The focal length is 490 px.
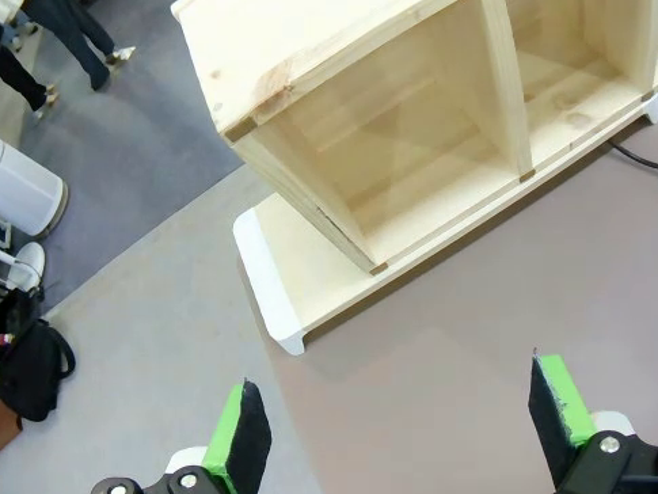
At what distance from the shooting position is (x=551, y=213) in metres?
0.530

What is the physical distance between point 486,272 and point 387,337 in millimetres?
136

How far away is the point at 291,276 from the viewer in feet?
1.900

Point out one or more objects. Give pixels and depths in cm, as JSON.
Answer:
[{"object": "tabletop", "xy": [483, 316], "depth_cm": 52.2}]

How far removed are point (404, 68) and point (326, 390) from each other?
0.391 meters

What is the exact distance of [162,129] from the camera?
7.589 ft

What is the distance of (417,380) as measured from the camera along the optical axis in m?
0.526

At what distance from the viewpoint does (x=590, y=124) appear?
47.4 centimetres

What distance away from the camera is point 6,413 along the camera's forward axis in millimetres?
1999

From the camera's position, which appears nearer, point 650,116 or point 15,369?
point 650,116

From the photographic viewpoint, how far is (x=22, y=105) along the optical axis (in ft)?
11.090

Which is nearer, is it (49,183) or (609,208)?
(609,208)

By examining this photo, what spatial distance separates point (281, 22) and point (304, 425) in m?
0.441

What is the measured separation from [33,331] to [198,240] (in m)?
0.963

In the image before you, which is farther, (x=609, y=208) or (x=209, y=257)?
(x=209, y=257)

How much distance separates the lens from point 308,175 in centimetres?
42.1

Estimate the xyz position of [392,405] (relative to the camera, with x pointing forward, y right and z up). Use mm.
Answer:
(528, 70, -177)

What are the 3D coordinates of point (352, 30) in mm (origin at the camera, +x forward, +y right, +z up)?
(287, 14, 135)
